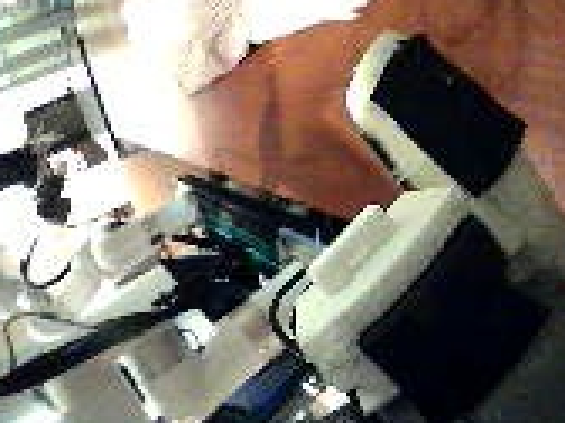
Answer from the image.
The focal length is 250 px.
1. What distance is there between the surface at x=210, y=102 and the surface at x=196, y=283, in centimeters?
42.1
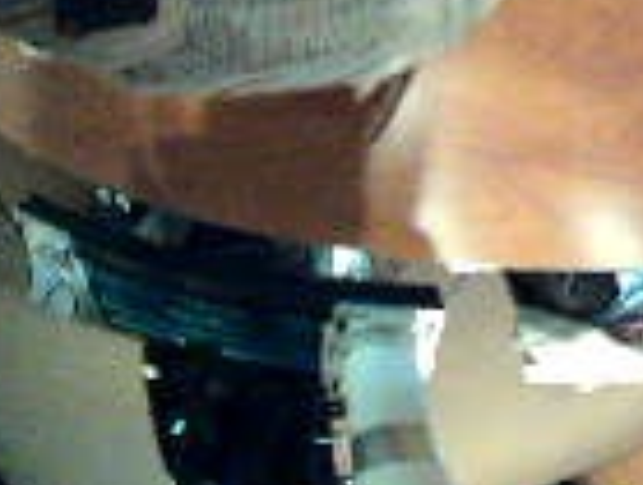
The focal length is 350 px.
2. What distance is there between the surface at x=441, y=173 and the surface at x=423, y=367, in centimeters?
29.4
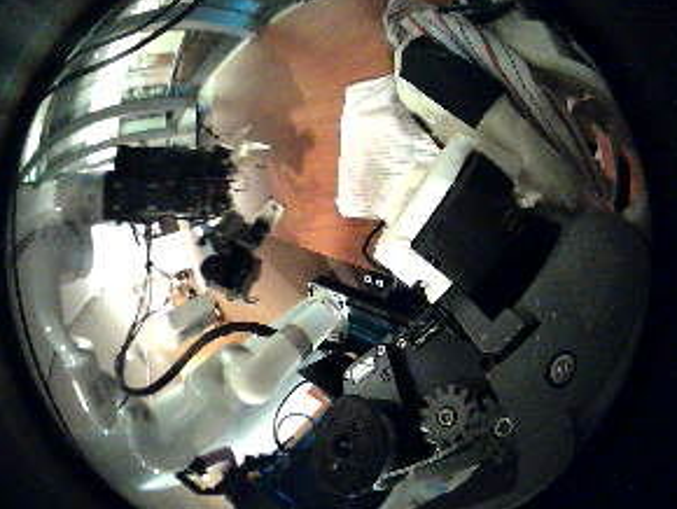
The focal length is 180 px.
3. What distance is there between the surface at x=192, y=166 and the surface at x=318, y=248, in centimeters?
27.2
